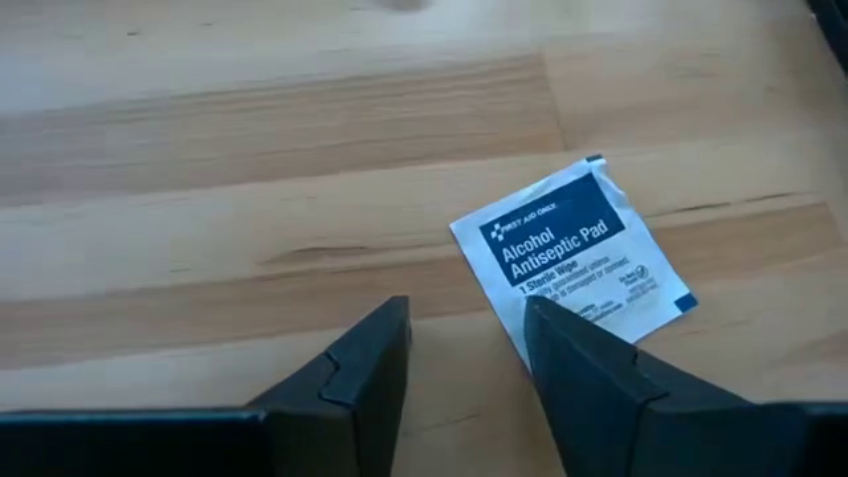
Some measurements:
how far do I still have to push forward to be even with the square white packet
11 millimetres
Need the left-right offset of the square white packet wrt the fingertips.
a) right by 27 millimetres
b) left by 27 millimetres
a
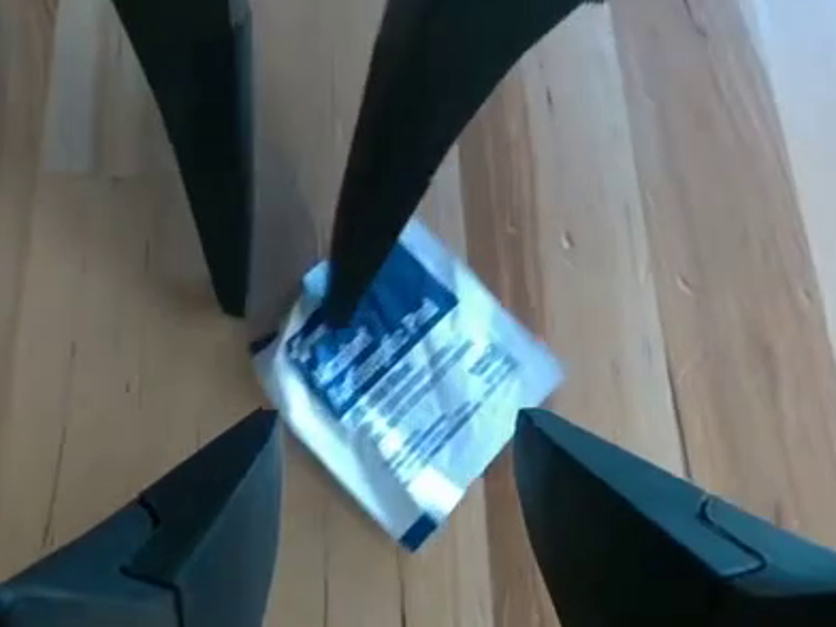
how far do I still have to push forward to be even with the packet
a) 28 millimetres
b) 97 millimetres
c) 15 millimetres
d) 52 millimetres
a
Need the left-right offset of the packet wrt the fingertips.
right by 6 millimetres
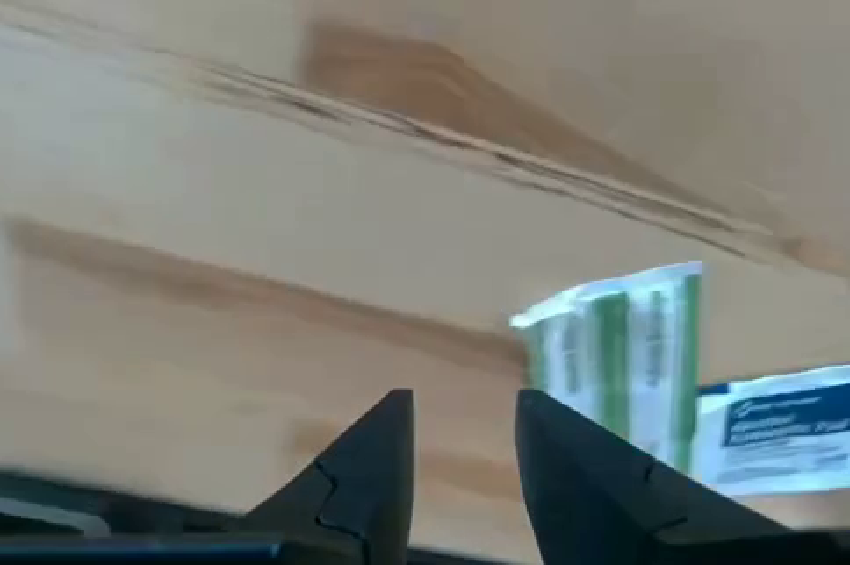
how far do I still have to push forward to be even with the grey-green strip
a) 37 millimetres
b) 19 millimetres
a
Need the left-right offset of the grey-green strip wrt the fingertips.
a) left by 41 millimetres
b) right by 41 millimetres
b
